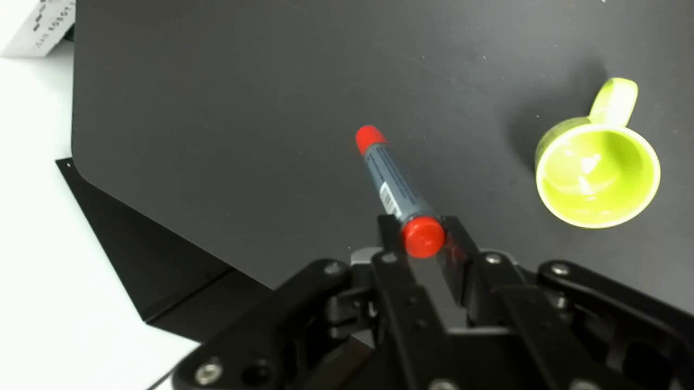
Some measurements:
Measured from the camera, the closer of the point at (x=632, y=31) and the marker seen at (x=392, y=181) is the marker seen at (x=392, y=181).
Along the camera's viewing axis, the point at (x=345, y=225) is fifty-four centimetres out.
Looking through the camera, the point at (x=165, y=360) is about ninety-six centimetres away.
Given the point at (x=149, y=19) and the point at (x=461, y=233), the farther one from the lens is the point at (x=149, y=19).
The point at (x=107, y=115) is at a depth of sixty-seven centimetres.
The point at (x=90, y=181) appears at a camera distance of seventy-four centimetres.
